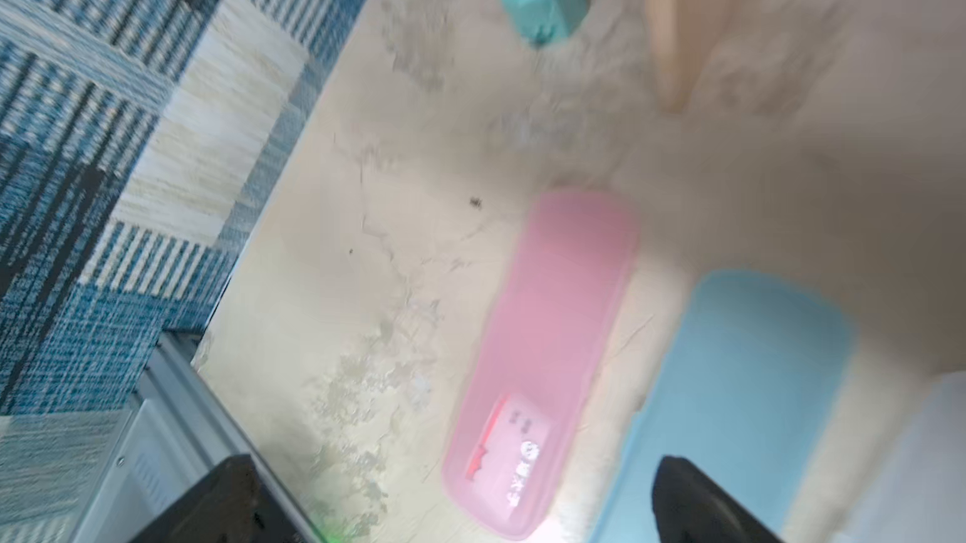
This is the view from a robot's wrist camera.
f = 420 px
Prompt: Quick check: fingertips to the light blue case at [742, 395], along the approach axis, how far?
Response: It's 0.116 m.

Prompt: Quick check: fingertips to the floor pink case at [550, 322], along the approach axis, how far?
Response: It's 0.181 m.

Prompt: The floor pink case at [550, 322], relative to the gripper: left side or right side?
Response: Right!

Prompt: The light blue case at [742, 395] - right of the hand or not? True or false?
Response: True

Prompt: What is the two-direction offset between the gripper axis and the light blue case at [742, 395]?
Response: Move the gripper 0.162 m right and 0.089 m down.

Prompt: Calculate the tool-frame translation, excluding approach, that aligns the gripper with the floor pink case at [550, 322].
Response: Shift 0.066 m right and 0.090 m down.

